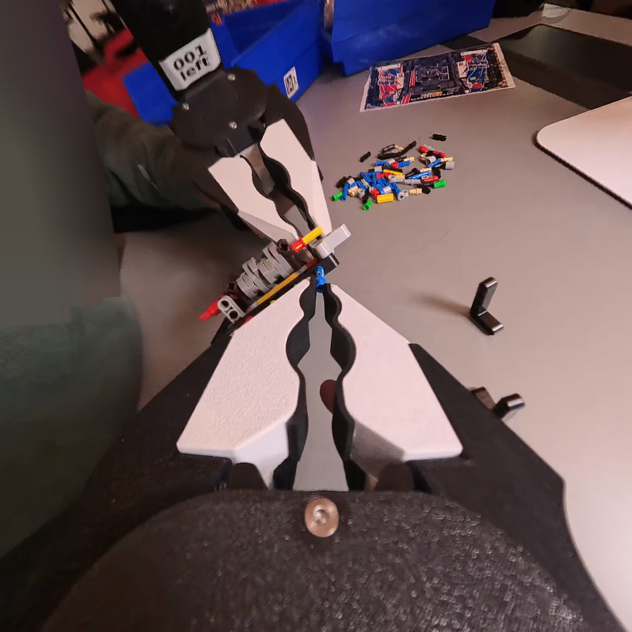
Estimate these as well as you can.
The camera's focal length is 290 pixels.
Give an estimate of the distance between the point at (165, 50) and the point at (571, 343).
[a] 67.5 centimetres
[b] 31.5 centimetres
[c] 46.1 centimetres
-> [b]
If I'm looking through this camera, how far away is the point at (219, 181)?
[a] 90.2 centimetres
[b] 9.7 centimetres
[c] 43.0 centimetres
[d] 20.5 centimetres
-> [d]
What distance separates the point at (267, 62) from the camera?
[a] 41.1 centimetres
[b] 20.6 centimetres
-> [a]
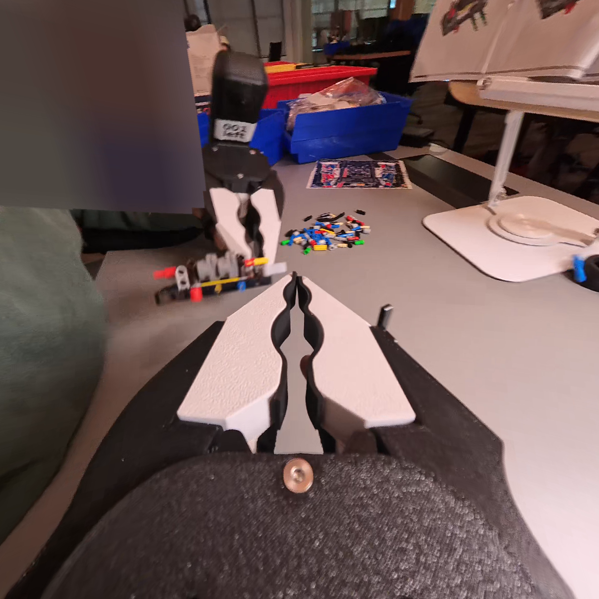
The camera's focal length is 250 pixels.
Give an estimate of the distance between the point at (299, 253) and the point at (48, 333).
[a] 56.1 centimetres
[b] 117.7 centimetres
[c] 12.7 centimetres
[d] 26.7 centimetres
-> [d]
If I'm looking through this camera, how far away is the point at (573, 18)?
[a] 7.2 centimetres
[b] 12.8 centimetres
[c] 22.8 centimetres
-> [c]
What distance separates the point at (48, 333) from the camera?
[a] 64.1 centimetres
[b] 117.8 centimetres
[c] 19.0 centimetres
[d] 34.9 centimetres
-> [c]
